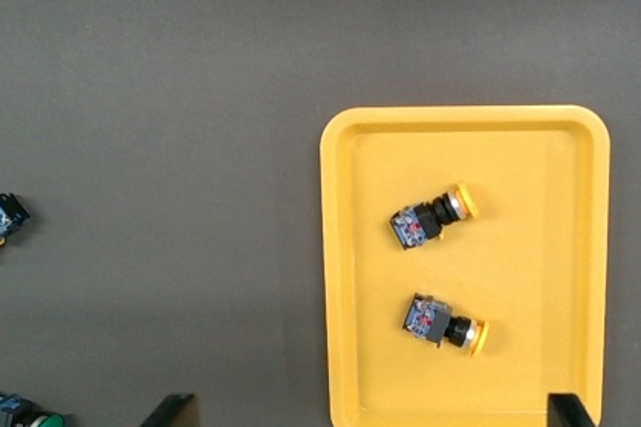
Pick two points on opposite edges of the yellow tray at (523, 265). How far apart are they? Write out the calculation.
Real span ≈ 26.5 cm
Edge pixels: (326, 277), (605, 277)
Apparent span = 605 - 326 = 279 px
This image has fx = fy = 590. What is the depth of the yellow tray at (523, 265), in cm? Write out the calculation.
Distance from the camera = focal length * real span / apparent span = 590 * 26.5 / 279 = 56.0 cm
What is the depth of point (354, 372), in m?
0.602
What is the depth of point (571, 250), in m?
0.579
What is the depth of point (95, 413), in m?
0.631
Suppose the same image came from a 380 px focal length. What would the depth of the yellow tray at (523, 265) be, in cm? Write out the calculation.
Distance from the camera = focal length * real span / apparent span = 380 * 26.5 / 279 = 36.1 cm
